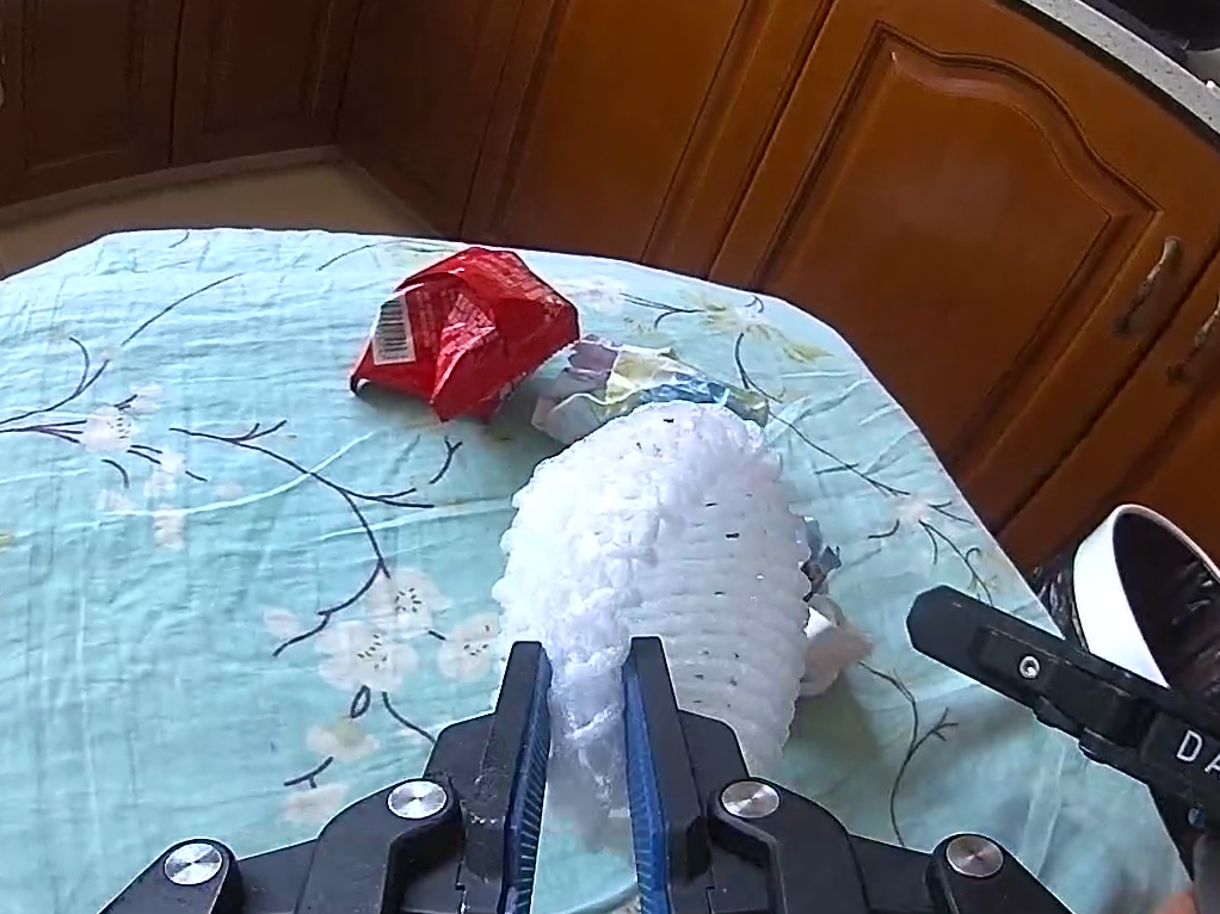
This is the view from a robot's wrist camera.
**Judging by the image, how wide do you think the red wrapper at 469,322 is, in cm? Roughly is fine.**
About 7 cm.

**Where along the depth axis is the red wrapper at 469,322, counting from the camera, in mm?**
About 259 mm.

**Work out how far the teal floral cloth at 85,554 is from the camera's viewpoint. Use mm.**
About 185 mm.

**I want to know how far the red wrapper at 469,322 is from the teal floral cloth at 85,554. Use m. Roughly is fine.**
About 0.15 m.

